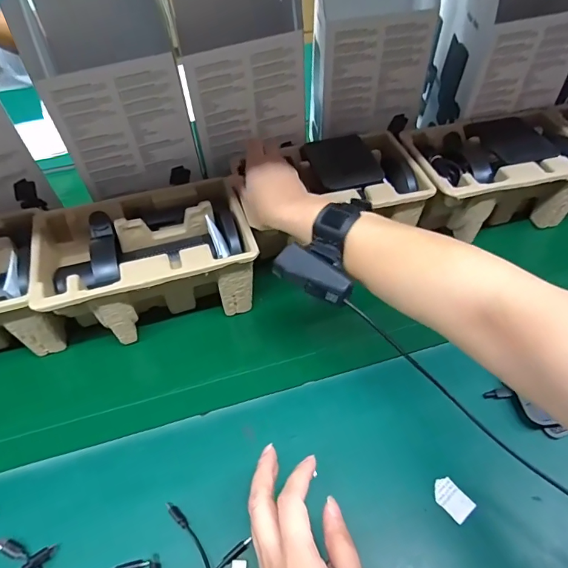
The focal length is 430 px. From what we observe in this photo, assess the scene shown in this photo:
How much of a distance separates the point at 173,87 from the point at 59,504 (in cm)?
45.0

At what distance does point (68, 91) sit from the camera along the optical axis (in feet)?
1.52

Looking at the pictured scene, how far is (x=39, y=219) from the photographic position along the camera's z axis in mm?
472

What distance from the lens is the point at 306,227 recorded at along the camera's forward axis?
39.2 centimetres

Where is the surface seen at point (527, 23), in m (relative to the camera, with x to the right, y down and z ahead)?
(0.289, -0.310, 0.507)

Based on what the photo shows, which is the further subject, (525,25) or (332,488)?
(525,25)

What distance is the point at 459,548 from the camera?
0.39 m

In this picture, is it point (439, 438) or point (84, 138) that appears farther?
point (84, 138)

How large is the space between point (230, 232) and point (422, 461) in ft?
1.02

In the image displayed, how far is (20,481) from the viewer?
0.41 meters

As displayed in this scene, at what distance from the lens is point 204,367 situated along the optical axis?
1.957ft

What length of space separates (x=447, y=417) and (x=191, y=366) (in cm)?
33.6

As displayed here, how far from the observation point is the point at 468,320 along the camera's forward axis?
30.4cm

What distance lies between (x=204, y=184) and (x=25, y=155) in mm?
238

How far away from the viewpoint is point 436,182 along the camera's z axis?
509mm

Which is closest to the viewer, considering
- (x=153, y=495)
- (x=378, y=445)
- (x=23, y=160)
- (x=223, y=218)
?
(x=153, y=495)

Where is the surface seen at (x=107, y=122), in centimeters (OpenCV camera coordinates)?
(-20.5, -18.7, 49.6)

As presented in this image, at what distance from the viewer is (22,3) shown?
0.45 metres

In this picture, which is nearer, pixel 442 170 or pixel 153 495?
pixel 153 495

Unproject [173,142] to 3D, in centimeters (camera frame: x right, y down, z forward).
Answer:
(-14.0, -17.9, 53.9)

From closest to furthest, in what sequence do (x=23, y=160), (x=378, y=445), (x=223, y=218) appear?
(x=378, y=445) → (x=223, y=218) → (x=23, y=160)

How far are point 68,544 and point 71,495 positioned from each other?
43 mm

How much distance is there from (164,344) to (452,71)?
56.4 cm
